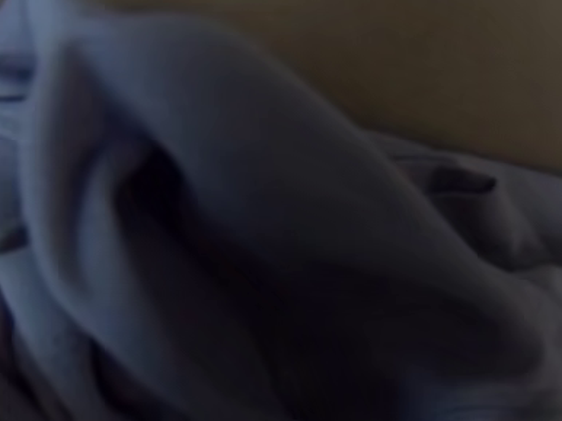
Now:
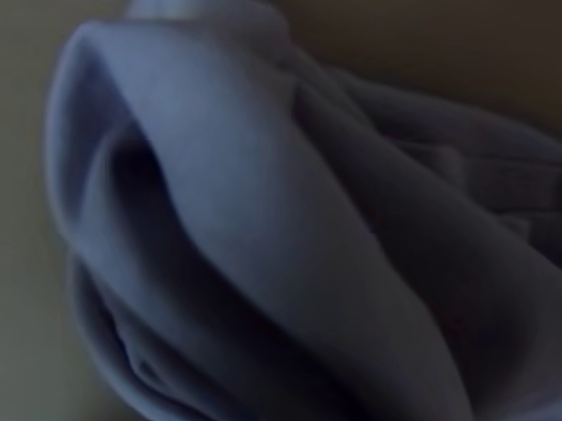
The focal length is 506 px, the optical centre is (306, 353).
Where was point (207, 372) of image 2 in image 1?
moved
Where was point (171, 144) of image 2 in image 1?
moved
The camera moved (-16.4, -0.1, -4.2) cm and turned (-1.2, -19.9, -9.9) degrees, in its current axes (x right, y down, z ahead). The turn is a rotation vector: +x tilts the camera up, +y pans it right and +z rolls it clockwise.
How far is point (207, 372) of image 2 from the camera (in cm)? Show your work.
Same point in image 1: it moved, so can't triangulate
Estimated depth ≈ 9.9 cm
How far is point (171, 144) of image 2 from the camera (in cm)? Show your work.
Same point in image 1: it moved, so can't triangulate
Estimated depth ≈ 8.5 cm
